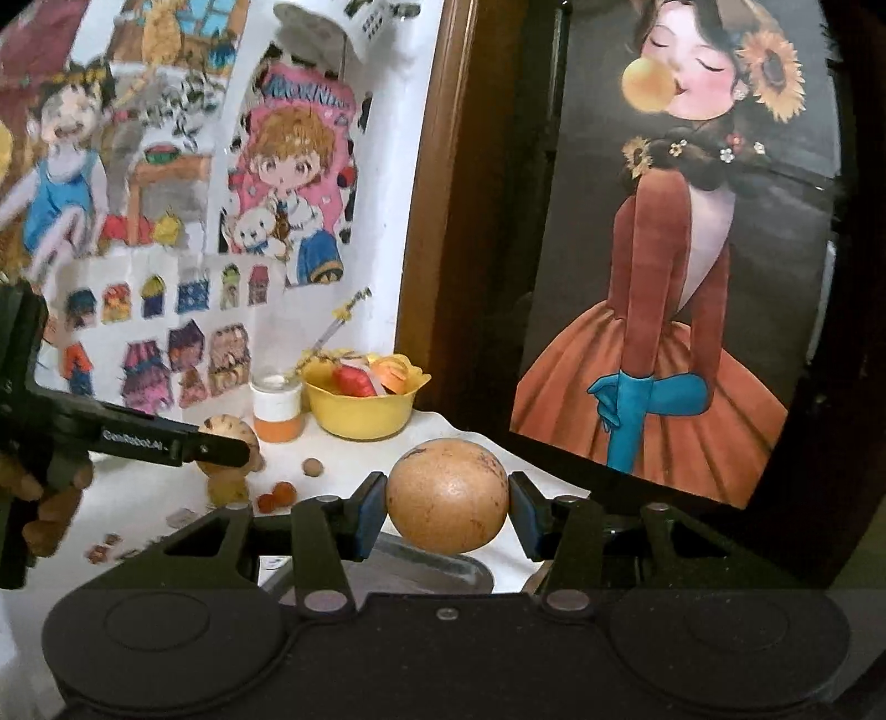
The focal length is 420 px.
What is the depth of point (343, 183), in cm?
64.1
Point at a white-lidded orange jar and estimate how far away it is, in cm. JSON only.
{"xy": [278, 416], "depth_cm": 59.4}
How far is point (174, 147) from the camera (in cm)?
38.0
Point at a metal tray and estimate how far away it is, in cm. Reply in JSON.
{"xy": [395, 566], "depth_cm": 41.9}
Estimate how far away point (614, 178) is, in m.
0.704
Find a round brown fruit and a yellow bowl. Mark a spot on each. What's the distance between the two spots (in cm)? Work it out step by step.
Round brown fruit: pixel (447, 488), depth ≈ 12.2 cm
Yellow bowl: pixel (352, 418), depth ≈ 62.5 cm
Offset in the image plane ≈ 14.7 cm
Depth offset = 62.5 - 12.2 = 50.3 cm
Distance = √(offset in the image plane² + depth offset²) = √(14.7² + 50.3²) = 52.4 cm
